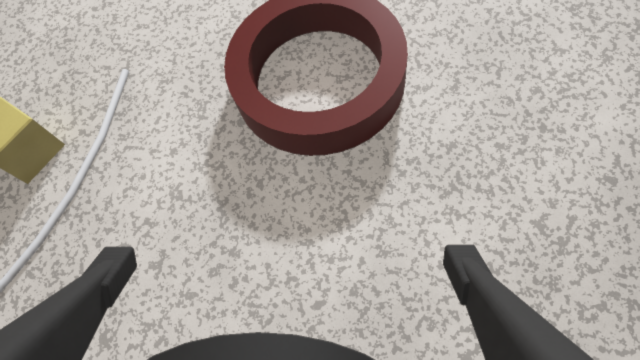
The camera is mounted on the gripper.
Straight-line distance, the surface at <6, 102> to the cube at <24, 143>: one inch.
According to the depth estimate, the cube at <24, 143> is ten inches from the camera.
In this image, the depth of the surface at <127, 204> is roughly ten inches.
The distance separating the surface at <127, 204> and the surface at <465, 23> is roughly nine inches.
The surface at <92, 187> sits eleven inches from the camera.
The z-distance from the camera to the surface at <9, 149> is ten inches.
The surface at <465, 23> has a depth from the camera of eleven inches.
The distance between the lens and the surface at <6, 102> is ten inches.
